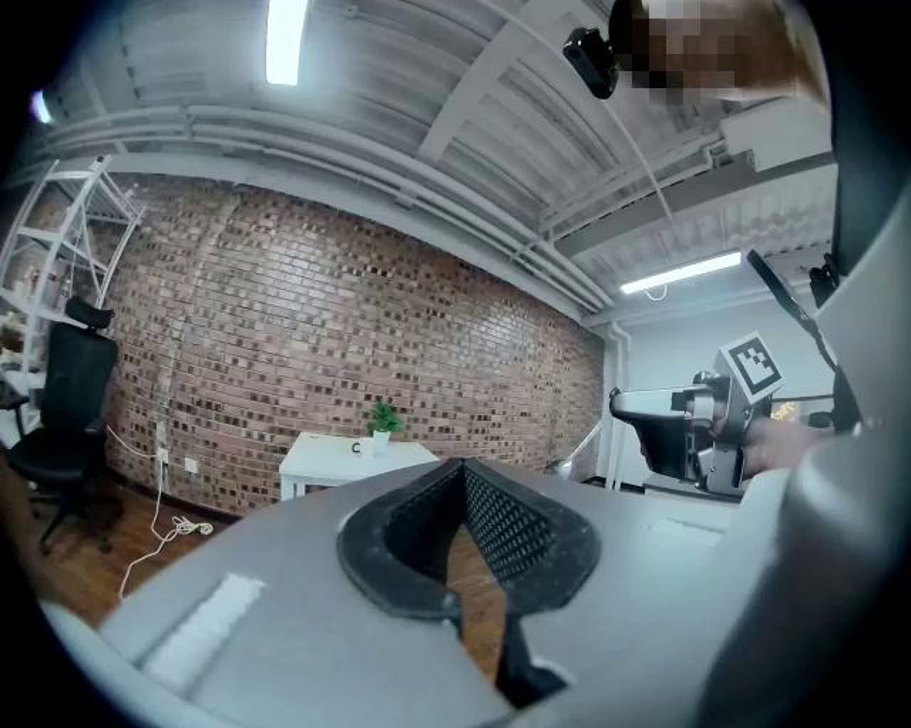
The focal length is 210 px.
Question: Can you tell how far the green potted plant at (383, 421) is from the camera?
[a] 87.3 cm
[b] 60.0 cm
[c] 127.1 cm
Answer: c

